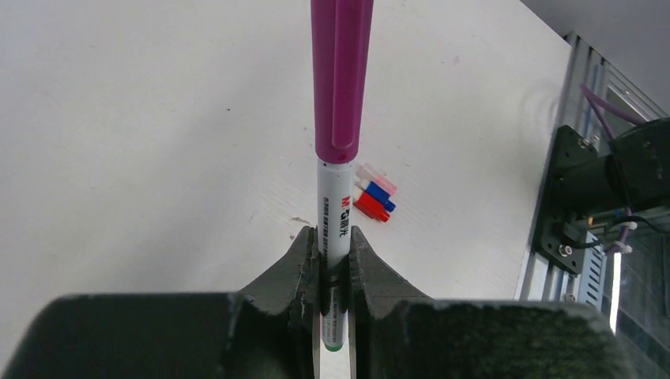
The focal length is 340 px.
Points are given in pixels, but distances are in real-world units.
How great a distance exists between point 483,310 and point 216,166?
26.0cm

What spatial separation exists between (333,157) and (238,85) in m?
0.246

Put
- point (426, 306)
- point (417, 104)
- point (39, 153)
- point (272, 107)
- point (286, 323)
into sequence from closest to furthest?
point (426, 306)
point (286, 323)
point (39, 153)
point (272, 107)
point (417, 104)

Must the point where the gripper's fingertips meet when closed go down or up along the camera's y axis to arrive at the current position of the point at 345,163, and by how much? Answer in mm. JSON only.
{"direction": "up", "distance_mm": 25}

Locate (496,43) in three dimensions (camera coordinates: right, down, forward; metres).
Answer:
(0.209, -0.198, 0.453)

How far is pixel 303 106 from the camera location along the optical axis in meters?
0.312

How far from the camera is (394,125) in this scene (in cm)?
34.7

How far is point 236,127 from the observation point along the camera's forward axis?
0.926 feet

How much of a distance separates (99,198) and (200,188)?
65 mm

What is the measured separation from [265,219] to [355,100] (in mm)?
213

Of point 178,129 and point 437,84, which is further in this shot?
point 437,84

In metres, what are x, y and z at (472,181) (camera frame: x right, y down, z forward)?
(0.142, -0.012, 0.366)

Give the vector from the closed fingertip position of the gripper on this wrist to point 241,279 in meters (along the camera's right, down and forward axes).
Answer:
(-0.070, 0.045, 0.101)

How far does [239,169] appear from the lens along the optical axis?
0.894ft

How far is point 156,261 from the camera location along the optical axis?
0.232 metres

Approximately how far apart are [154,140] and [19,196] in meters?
0.086

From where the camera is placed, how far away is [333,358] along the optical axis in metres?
0.260

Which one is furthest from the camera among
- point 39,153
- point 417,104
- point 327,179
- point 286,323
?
point 417,104

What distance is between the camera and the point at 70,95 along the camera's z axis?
0.790 feet

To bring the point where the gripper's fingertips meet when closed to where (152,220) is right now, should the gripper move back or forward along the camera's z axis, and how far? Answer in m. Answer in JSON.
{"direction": "forward", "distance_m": 0.089}

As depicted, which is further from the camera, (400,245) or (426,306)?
(400,245)

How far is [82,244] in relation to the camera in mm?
219

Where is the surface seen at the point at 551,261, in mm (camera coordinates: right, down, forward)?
(238, 78, 383)

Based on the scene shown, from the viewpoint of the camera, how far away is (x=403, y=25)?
0.394 meters

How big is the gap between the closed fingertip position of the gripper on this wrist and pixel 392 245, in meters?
0.168

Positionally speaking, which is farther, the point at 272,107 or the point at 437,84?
the point at 437,84

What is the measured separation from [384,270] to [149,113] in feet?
0.788
